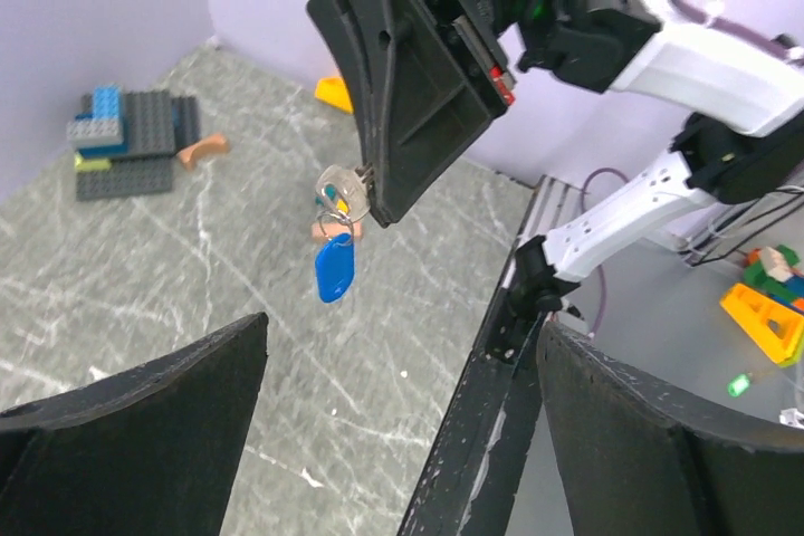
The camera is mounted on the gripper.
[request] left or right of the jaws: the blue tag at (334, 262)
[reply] left
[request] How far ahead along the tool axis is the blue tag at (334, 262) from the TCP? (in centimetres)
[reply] 6.2 cm
